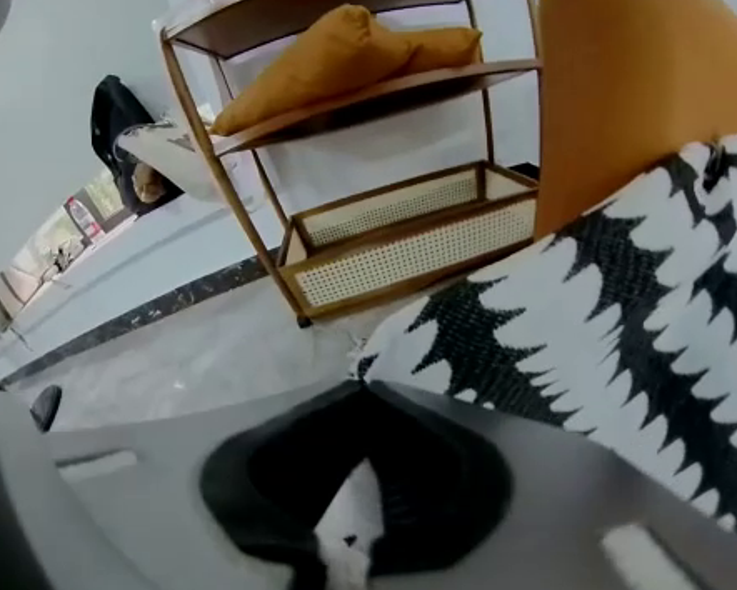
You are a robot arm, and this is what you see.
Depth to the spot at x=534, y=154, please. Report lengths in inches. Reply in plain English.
The depth is 30.0 inches.
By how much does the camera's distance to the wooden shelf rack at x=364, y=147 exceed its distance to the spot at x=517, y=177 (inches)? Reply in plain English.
That's about 4.0 inches.
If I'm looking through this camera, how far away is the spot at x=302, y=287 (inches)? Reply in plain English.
22.1 inches or so.
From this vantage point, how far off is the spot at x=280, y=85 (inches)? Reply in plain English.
I'd say 11.2 inches.
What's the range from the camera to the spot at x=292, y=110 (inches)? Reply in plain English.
12.6 inches, roughly.
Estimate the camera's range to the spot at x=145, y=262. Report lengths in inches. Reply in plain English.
Roughly 29.1 inches.
